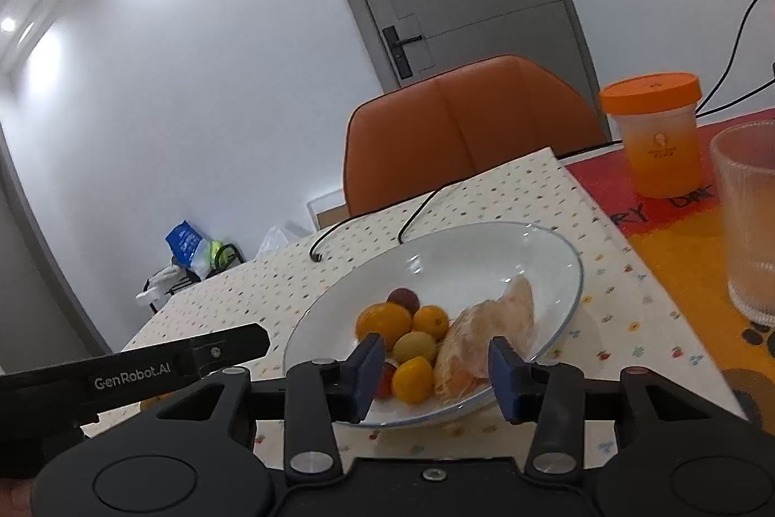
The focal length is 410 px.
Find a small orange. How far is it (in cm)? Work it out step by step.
Location: (387, 320)
Opposite edges: (360, 315), (407, 333)
Apparent span = √((407 − 360)² + (333 − 315)²) = 50 px
Real span ≈ 3.4 cm
Depth = focal length × real span ÷ apparent span = 410 × 3.4 ÷ 50 = 27.9 cm
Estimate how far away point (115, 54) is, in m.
1.481
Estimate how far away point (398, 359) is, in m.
0.247
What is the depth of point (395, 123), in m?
0.703
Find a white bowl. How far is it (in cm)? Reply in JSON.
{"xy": [461, 267], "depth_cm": 32.7}
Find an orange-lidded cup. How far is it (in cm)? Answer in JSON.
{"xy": [651, 109], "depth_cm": 30.2}
